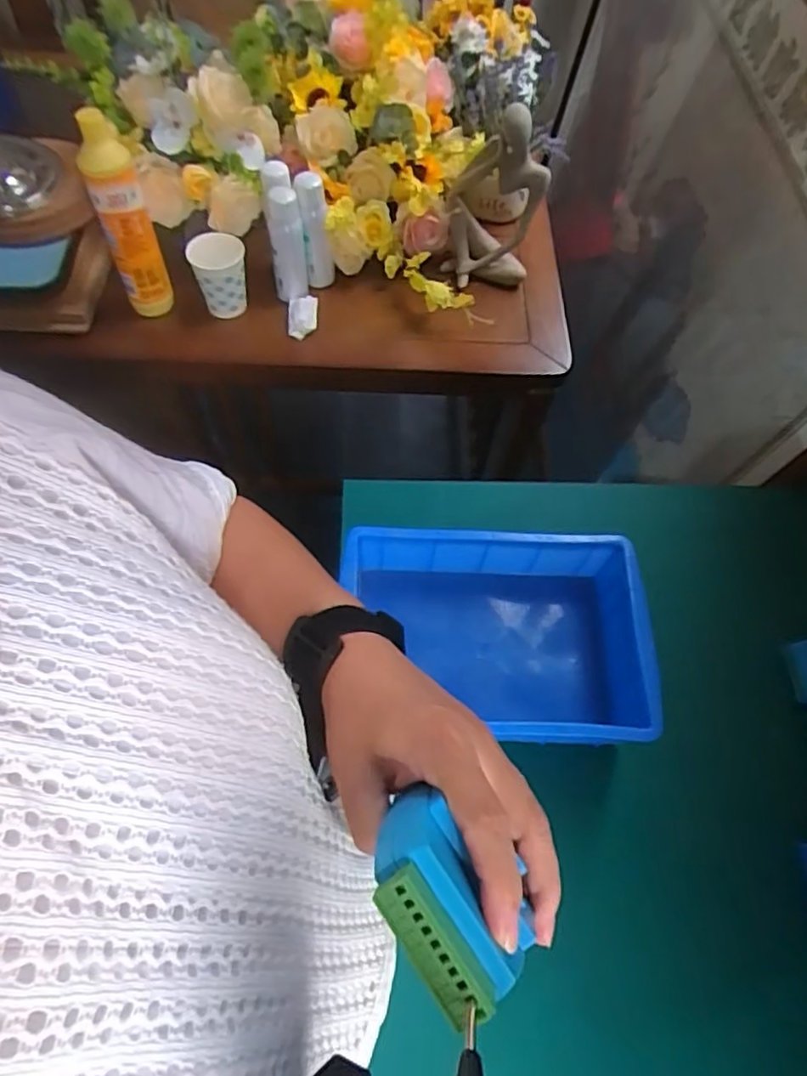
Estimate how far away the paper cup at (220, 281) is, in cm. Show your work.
Edge pixels: (216, 231), (216, 318)
True size ≈ 11.7 cm
Size in the image = 318 - 231 = 87 px
Focal length ≈ 640 px
Distance from the camera = focal length × true size / size in the image = 640 × 11.7 / 87 = 86.1 cm
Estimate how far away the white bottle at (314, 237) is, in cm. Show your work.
Edge pixels: (305, 171), (324, 289)
True size ≈ 16.1 cm
Size in the image = √((324 - 305)² + (289 - 171)²) = 120 px
Distance from the camera = focal length × true size / size in the image = 640 × 16.1 / 120 = 85.9 cm
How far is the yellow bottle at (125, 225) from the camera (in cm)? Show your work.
Edge pixels: (83, 106), (163, 316)
True size ≈ 28.3 cm
Size in the image = √((163 - 83)² + (316 - 106)²) = 225 px
Distance from the camera = focal length × true size / size in the image = 640 × 28.3 / 225 = 80.5 cm
